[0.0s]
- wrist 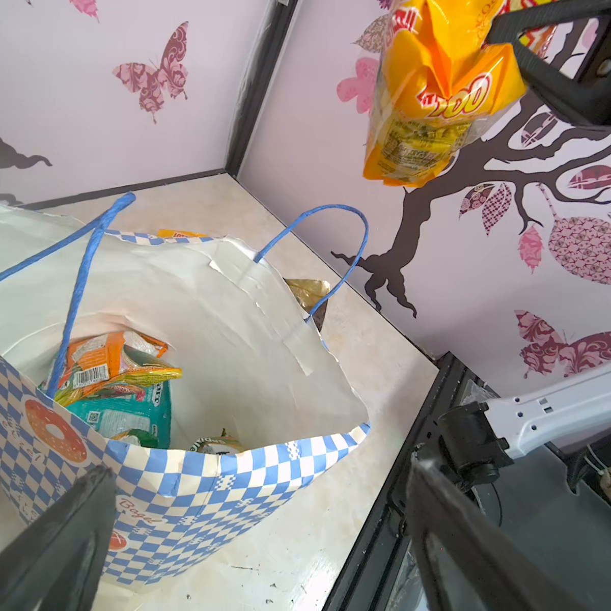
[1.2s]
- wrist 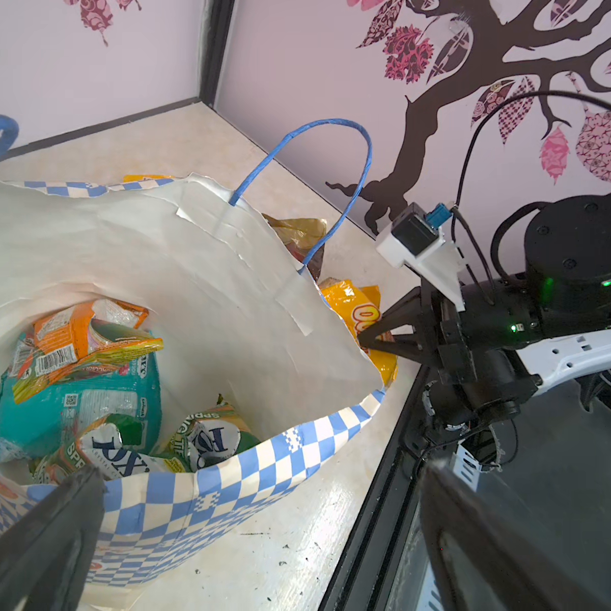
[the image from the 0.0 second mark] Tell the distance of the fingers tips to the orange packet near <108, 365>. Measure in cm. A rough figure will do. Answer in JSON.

{"estimate_cm": 33}

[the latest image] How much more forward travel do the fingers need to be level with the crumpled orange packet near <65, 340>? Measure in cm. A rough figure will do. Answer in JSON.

{"estimate_cm": 21}

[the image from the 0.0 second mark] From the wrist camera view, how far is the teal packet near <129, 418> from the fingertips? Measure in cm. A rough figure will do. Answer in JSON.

{"estimate_cm": 36}

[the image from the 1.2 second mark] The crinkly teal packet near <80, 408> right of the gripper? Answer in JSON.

{"estimate": false}

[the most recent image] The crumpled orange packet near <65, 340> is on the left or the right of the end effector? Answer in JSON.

{"estimate": "left"}

